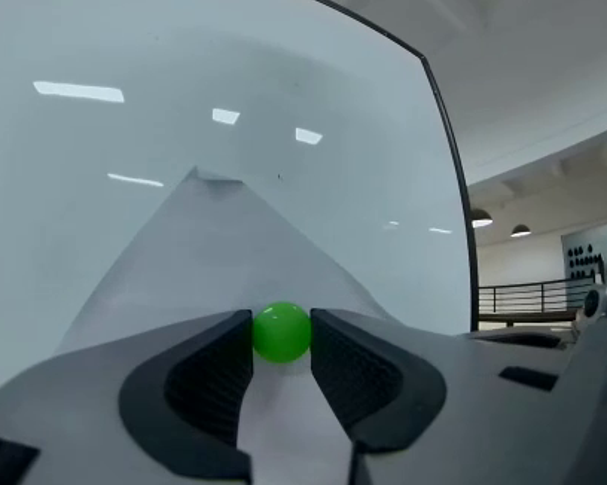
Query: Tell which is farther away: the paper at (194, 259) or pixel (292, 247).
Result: pixel (292, 247)
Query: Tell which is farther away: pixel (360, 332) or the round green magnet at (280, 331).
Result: round green magnet at (280, 331)
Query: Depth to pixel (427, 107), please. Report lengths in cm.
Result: 26.6
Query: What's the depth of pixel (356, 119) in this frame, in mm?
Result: 194
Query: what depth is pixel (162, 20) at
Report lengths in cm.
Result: 11.6
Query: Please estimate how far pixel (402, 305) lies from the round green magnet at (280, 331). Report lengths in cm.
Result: 12.2
